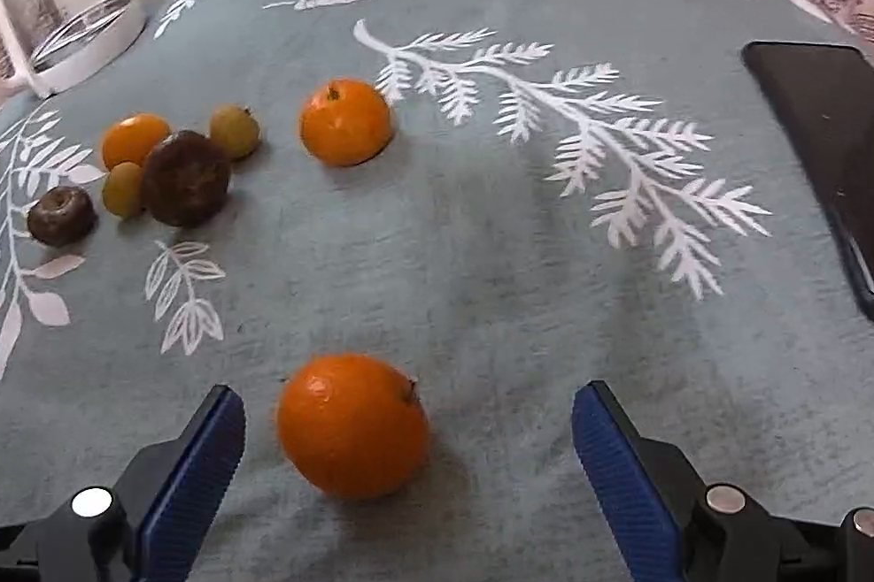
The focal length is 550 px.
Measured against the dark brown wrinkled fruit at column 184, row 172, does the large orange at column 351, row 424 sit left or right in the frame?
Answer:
right
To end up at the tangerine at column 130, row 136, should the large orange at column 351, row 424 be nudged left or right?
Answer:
left
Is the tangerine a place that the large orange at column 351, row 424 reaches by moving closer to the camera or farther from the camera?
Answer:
farther
